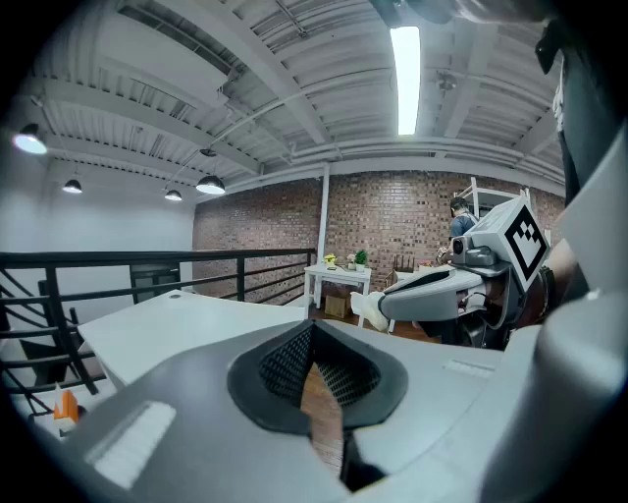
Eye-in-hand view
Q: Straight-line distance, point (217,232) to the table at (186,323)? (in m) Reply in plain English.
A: The estimated distance from the table at (186,323) to point (217,232) is 4.70 meters.
